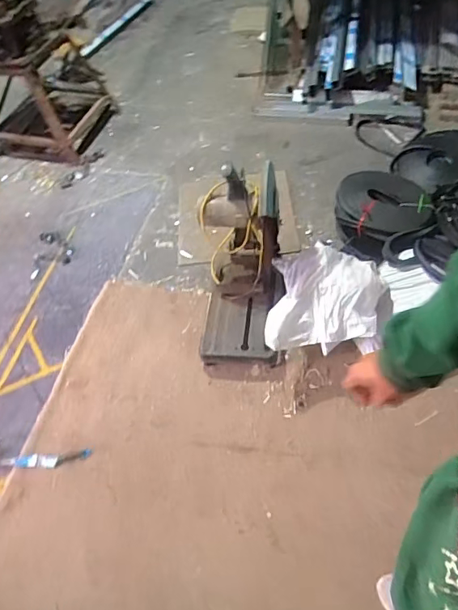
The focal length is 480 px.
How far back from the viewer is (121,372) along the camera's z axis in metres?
1.730

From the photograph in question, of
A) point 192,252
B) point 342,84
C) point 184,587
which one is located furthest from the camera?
point 342,84

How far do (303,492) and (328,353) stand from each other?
1.442ft

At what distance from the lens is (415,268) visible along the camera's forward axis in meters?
1.618

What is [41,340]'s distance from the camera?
187.3 cm

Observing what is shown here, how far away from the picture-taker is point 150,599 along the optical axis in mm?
1316

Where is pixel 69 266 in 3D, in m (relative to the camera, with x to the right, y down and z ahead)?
(-0.675, -0.169, 2.062)

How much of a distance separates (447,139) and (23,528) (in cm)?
214.2

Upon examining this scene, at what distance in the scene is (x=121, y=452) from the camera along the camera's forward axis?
1.556 meters

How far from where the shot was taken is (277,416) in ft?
5.108

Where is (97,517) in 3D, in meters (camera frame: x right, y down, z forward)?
(-0.366, 0.587, 1.428)

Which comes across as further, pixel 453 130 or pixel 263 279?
pixel 453 130

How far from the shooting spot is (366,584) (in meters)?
1.324

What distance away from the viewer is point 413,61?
226.9cm

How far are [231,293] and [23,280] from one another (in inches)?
35.89

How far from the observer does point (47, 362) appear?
72.34 inches

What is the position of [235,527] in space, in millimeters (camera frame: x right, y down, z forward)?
(21, 612, 1408)

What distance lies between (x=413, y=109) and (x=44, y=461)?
7.148 ft

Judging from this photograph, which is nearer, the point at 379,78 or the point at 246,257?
the point at 246,257

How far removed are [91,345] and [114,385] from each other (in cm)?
18.6

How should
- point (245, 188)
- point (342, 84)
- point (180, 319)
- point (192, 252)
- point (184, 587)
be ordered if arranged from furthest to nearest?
point (342, 84), point (192, 252), point (180, 319), point (245, 188), point (184, 587)

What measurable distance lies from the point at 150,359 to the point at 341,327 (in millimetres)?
693
